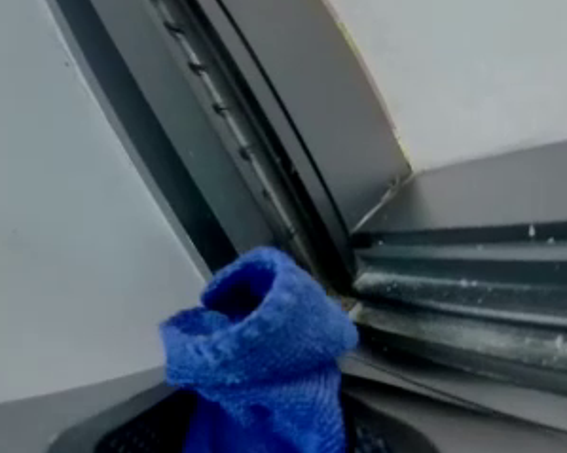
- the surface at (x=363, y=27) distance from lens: 0.111 m
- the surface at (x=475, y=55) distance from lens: 0.087 m
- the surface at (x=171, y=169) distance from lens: 0.133 m
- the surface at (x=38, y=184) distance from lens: 0.127 m
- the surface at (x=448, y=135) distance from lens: 0.113 m
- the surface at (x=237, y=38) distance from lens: 0.090 m
